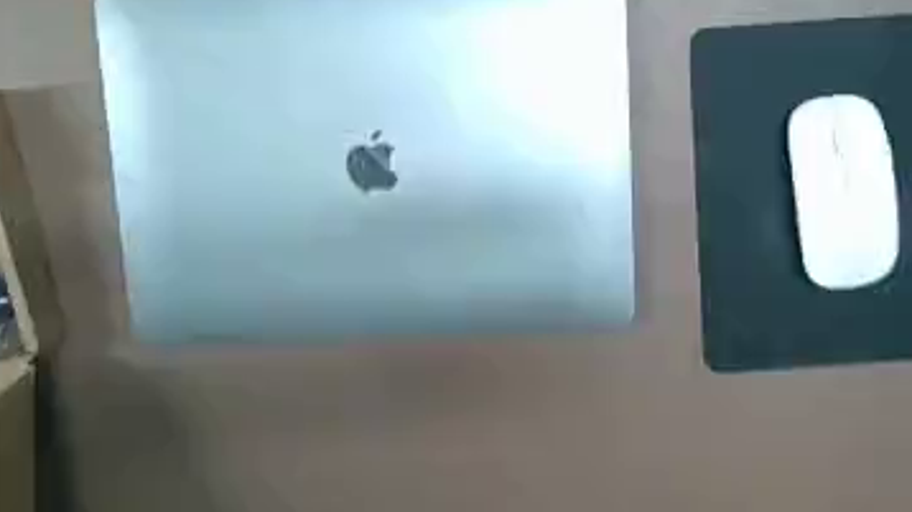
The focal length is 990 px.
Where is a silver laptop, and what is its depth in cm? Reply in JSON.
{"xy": [357, 156], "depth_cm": 57.9}
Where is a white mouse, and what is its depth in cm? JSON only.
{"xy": [844, 187], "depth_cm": 56.3}
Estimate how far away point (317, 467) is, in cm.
61.6
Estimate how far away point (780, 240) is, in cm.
59.3
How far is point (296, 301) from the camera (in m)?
0.594
